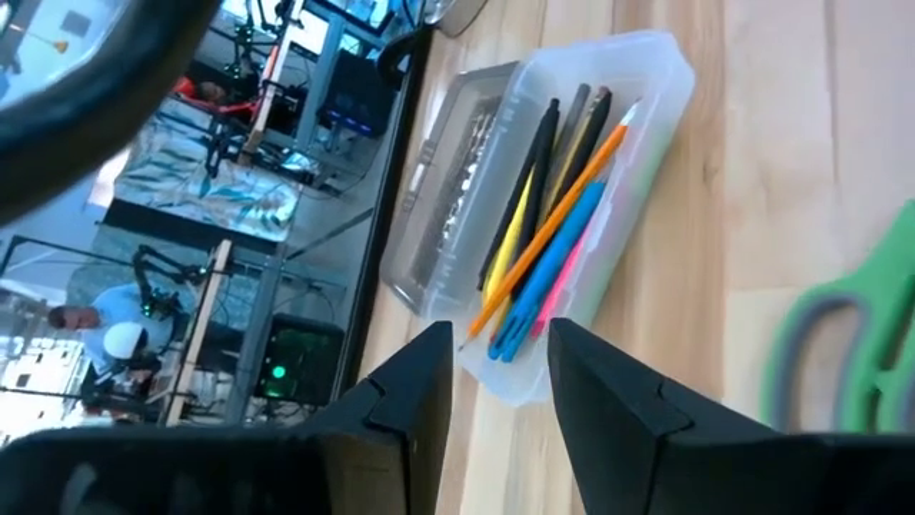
**Question:** If x were measured leftward from the right edge, which of the green-handled scissors and the image centre would have the higher x, the centre or the object?
**Answer:** the centre

**Question:** To slip past the green-handled scissors without contact, should the gripper travel along the left or right part of the frame?
**Answer:** left

